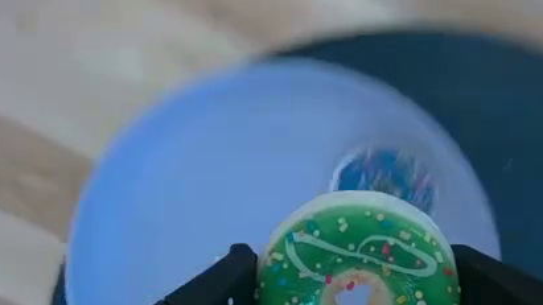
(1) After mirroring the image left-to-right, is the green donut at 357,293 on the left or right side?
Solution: left
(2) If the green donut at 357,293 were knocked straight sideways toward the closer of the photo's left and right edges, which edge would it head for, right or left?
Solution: right
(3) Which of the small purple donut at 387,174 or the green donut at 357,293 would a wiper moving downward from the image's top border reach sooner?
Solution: the small purple donut
